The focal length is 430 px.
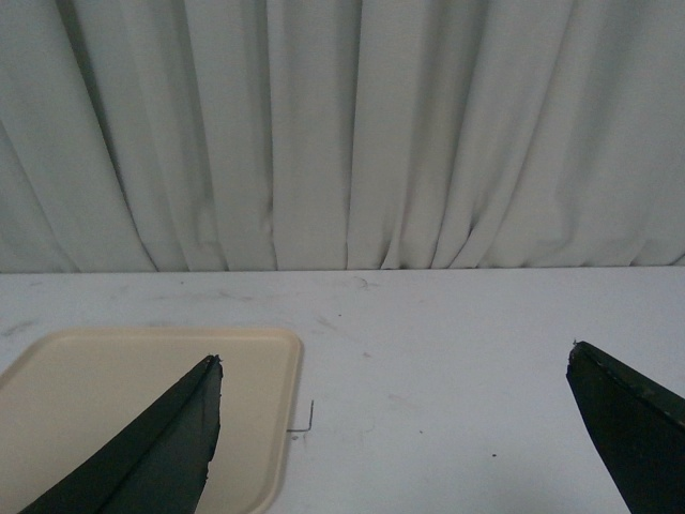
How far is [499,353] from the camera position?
474mm

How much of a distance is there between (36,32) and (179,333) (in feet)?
1.138

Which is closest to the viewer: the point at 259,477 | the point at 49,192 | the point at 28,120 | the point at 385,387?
the point at 259,477

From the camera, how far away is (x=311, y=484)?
34.4cm

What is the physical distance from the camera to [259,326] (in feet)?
1.713

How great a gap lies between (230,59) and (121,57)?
0.401 ft

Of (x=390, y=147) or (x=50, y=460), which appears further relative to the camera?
(x=390, y=147)

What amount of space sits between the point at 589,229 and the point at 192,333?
0.532 metres

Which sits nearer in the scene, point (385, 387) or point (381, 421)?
point (381, 421)

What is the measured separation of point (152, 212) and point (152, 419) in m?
0.540

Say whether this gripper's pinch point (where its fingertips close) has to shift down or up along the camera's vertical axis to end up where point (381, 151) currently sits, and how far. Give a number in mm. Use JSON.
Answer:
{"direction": "up", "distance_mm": 150}

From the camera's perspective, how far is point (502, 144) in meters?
0.492

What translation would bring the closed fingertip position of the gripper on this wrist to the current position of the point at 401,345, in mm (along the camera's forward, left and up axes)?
(387, -59, -73)

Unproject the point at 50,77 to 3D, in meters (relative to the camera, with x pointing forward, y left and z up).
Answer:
(0.454, 0.314, 0.198)

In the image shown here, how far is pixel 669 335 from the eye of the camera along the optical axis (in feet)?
1.623

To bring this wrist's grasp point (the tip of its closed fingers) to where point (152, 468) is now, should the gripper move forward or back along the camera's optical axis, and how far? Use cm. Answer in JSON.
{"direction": "back", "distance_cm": 3.1}

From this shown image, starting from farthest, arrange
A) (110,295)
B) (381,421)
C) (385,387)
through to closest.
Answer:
(110,295)
(385,387)
(381,421)

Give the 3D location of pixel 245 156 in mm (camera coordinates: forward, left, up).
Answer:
(498, 114, 123)

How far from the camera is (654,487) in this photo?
3.00 inches

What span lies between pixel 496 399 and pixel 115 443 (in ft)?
1.339

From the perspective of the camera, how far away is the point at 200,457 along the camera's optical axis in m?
0.086

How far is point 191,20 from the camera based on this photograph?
41.4cm

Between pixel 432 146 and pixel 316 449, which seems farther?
pixel 432 146

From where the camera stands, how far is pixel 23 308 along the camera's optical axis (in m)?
0.558

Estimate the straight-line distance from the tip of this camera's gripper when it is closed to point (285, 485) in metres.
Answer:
0.296

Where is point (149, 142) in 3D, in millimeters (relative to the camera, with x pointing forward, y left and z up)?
(502, 230, 141)

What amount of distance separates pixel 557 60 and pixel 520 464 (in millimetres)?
402
